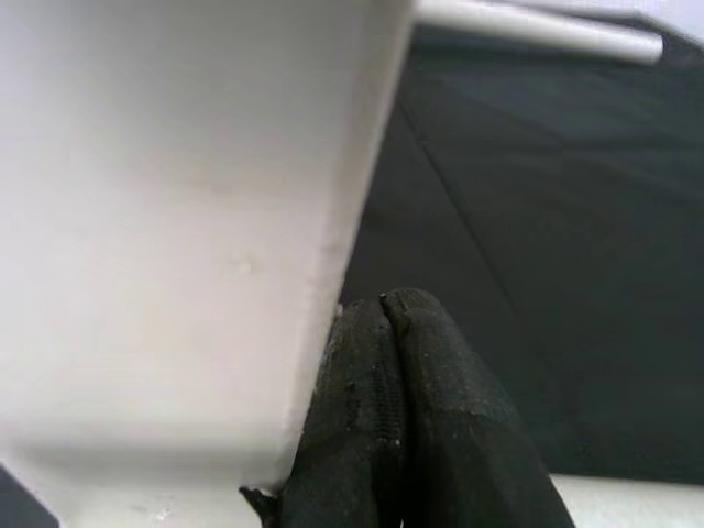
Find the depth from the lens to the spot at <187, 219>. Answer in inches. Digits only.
1.8

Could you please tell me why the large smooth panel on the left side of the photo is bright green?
The large panel on the left is actually white or off-white, not bright green.

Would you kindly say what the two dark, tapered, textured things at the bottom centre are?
They appear to be the fingers of the gripper, covered in a dark, worn material.

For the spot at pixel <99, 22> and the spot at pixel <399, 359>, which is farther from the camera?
spot at pixel <399, 359>

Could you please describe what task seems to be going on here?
The gripper seems to be positioned at the edge of a white panel, perhaps to grasp or push it, though the exact task isn't clear.

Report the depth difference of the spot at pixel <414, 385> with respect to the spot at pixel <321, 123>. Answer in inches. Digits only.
1.0

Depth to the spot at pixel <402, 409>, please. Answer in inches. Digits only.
2.6

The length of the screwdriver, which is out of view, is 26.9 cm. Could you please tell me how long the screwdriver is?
The screwdriver is 26.9 cm long.

